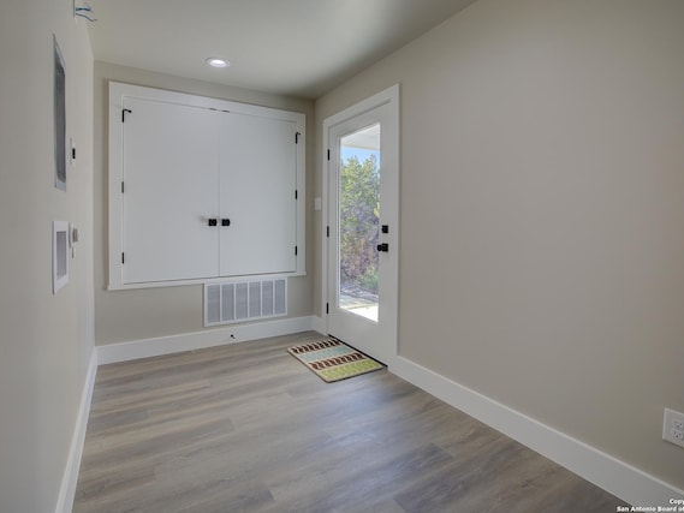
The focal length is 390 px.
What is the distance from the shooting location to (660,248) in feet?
5.04

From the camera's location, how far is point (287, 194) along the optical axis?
3860 mm

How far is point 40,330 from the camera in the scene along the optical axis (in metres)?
1.14

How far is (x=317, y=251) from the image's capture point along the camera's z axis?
157 inches

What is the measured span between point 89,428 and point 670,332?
2.78 m

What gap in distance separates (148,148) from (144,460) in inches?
93.0

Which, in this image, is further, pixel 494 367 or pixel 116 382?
pixel 116 382

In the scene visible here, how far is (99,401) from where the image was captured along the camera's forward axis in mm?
2433

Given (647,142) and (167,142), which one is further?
(167,142)

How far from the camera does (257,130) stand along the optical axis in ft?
12.0

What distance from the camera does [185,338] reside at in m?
3.41

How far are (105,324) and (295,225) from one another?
6.08 feet

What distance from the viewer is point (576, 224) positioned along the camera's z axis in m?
1.80

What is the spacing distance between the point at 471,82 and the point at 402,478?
83.5 inches

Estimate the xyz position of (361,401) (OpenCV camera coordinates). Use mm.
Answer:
(120, 917, 2477)

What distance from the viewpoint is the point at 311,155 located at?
3.99 m

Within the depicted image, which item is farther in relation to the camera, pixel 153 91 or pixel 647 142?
pixel 153 91

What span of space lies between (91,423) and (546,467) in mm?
2372

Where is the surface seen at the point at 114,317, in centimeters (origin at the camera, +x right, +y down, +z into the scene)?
(-184, 49, 313)

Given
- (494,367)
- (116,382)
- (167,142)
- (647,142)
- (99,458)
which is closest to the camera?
(647,142)

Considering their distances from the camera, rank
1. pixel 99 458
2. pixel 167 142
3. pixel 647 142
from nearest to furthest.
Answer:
pixel 647 142 < pixel 99 458 < pixel 167 142

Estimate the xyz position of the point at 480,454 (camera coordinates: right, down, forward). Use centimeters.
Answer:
(68, 97, 194)

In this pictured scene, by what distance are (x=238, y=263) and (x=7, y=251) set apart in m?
2.79
